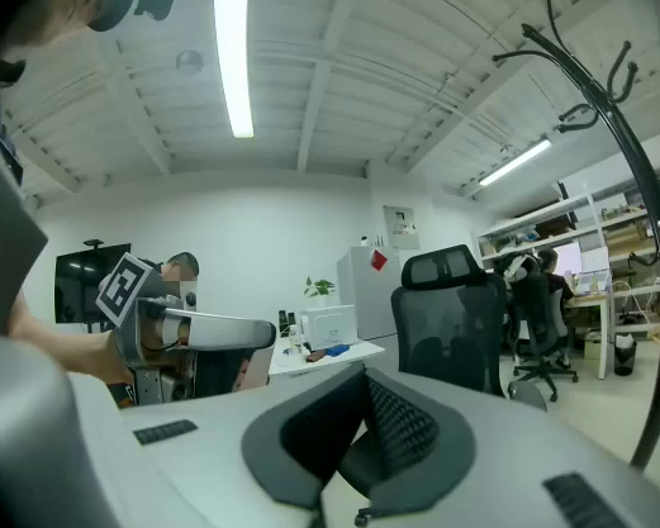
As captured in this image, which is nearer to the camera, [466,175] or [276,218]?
[276,218]

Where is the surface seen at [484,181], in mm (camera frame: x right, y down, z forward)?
(2138, -1219, 2066)

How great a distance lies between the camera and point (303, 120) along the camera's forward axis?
1.761 metres

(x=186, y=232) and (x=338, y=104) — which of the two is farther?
(x=186, y=232)

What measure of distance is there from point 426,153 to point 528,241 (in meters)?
2.038

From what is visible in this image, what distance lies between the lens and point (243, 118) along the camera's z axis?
1163mm

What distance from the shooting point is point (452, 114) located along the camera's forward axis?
149.9 cm

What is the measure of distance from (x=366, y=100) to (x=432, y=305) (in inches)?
76.63

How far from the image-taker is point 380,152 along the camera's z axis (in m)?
2.265

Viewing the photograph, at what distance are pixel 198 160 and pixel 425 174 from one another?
321.8cm

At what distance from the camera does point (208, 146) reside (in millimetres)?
1897

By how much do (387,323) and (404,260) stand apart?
90.2 cm

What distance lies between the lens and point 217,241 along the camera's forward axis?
1988 millimetres

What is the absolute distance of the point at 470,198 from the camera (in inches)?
118.67

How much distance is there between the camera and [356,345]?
108.0cm

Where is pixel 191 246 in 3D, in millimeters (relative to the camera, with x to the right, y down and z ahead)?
(-1522, -204, 1924)

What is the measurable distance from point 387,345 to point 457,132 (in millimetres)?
2586

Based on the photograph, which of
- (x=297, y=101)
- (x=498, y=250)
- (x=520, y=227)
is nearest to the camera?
(x=297, y=101)

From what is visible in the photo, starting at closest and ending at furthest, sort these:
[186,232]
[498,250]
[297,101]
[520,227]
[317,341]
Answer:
1. [317,341]
2. [297,101]
3. [186,232]
4. [520,227]
5. [498,250]

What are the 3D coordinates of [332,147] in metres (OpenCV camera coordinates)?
(-0.003, -1.435, 2.174)

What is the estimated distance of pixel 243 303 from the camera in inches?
75.12

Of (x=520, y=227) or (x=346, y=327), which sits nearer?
(x=346, y=327)

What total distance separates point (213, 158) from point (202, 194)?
19.26 inches
